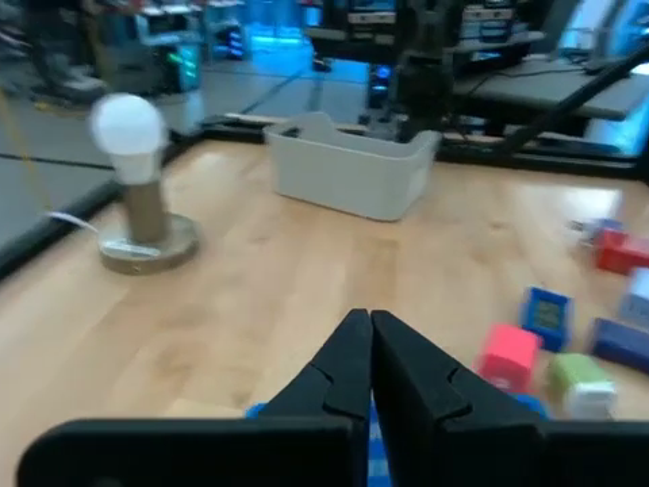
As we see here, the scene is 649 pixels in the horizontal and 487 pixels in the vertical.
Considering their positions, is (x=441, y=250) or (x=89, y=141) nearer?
(x=441, y=250)

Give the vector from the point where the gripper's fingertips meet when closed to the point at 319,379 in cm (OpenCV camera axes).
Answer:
(-1.1, 0.1, -4.0)

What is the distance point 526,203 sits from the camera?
1.967 ft

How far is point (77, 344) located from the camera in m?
0.333

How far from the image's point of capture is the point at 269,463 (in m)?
0.036

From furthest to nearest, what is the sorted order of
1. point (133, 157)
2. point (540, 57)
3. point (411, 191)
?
point (540, 57) > point (411, 191) > point (133, 157)

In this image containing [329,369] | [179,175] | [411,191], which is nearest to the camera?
[329,369]

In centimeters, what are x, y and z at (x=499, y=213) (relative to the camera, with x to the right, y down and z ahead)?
(22.8, -4.0, 57.0)

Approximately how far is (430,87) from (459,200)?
0.651 feet

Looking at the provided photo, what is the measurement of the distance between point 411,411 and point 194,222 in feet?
1.442

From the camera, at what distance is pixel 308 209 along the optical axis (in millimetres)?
554

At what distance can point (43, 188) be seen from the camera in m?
2.561

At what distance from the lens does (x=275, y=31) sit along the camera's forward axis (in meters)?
5.003

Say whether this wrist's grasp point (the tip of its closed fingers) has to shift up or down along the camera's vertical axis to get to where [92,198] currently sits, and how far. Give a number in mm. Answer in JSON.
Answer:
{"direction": "up", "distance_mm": 73}

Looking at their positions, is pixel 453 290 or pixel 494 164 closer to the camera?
pixel 453 290

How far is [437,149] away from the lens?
28.92 inches

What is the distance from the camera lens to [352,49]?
1.111 m

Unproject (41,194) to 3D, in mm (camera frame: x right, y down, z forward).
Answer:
(-1557, -271, 2396)

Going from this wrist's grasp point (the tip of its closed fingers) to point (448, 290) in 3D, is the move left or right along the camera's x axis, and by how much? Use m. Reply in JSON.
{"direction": "right", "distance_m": 0.107}

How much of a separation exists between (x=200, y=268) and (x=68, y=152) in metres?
3.246

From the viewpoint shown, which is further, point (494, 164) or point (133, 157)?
point (494, 164)

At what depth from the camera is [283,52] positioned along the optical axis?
5.083m

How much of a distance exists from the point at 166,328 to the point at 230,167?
36.8 centimetres

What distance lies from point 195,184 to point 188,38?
472.0 cm

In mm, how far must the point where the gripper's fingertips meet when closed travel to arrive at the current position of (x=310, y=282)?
310

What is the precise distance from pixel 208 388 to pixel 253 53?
17.755ft

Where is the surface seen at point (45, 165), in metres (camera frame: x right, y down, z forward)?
(-1.835, -0.510, 2.866)
